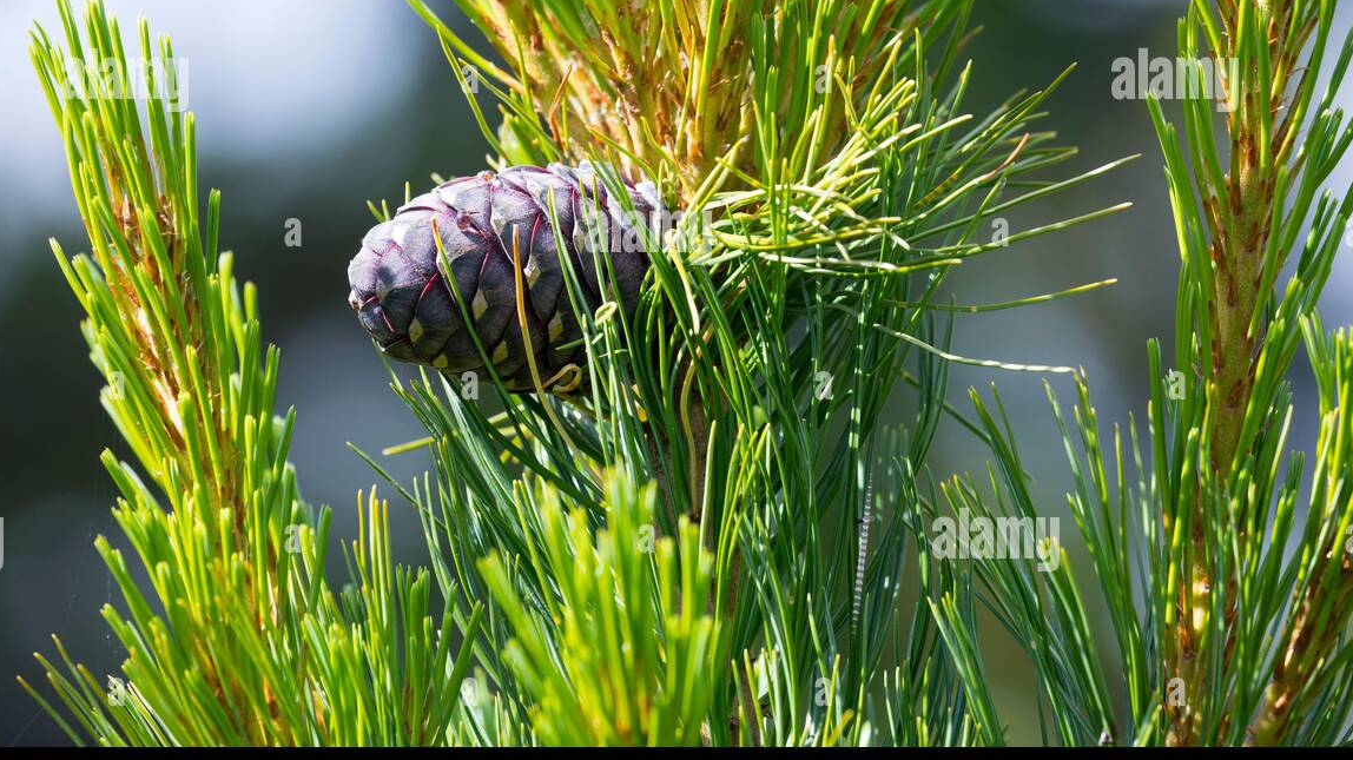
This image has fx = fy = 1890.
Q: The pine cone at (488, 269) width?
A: 4.6 cm
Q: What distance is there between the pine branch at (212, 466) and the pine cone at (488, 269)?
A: 7.1 cm
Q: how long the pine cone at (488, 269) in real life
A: 6.6 cm
